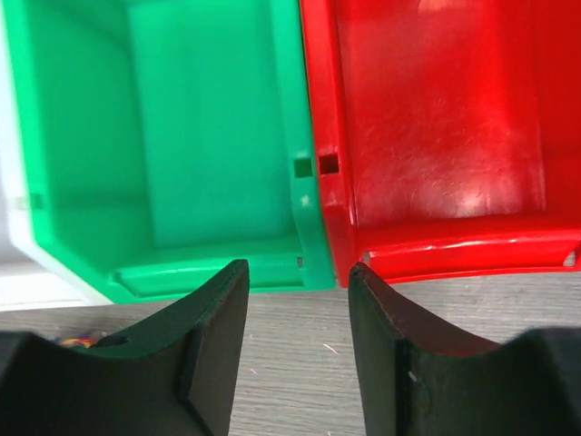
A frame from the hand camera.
[INFO] the surface at (266,360) camera range: 9 inches.
[INFO] the surface at (299,20) z distance from camera: 6 inches.
[INFO] estimated 3D distance, the surface at (44,209) to the surface at (304,23): 5 inches.
[INFO] camera distance difference the surface at (176,81) vs the surface at (44,209): 3 inches.
[INFO] the surface at (302,193) z-depth: 6 inches.
[INFO] measured depth of the surface at (304,23): 6 inches.
[INFO] range to the surface at (285,88): 6 inches.
